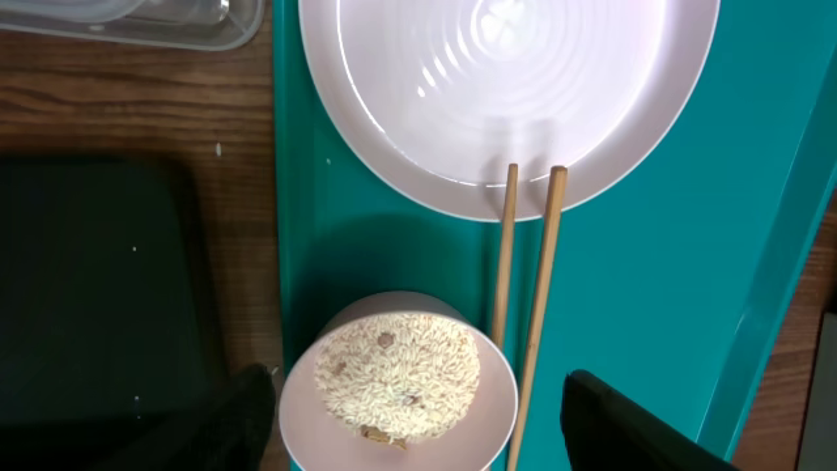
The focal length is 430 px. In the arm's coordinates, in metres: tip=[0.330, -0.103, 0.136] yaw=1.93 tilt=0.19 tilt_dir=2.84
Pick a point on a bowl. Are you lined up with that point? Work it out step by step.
Bowl: pixel (327, 449)
Where the gripper would land: (387, 222)
Error right in the picture ≈ -0.036 m
Error up in the picture ≈ -0.121 m
Picture right, in the arm's axes = (cos(yaw), sin(yaw)) = (cos(1.93), sin(1.93)) = (-0.352, 0.936)
Picture up, in the arm's axes = (-sin(yaw), cos(yaw)) = (-0.936, -0.352)
Move = error right × picture right + error up × picture up = -0.036 × (-0.352, 0.936) + (-0.121) × (-0.936, -0.352) = (0.126, 0.009) m
Goal = tip + move = (0.330, -0.103) + (0.126, 0.009) = (0.456, -0.094) m
Distance to move = √(0.126² + 0.009²) = 0.126 m
Lined up (within 0.02 m)? 0.126 ≥ 0.02, so no
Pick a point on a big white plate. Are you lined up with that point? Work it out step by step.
Big white plate: pixel (472, 85)
Where the gripper would land: (387, 222)
Error right in the picture ≈ 0.042 m
Error up in the picture ≈ 0.069 m
Picture right, in the arm's axes = (cos(yaw), sin(yaw)) = (cos(1.93), sin(1.93)) = (-0.352, 0.936)
Picture up, in the arm's axes = (-sin(yaw), cos(yaw)) = (-0.936, -0.352)
Move = error right × picture right + error up × picture up = 0.042 × (-0.352, 0.936) + 0.069 × (-0.936, -0.352) = (-0.079, 0.015) m
Goal = tip + move = (0.330, -0.103) + (-0.079, 0.015) = (0.251, -0.088) m
Distance to move = √((-0.079)² + 0.015²) = 0.080 m
Lined up (within 0.02 m)? 0.080 ≥ 0.02, so no
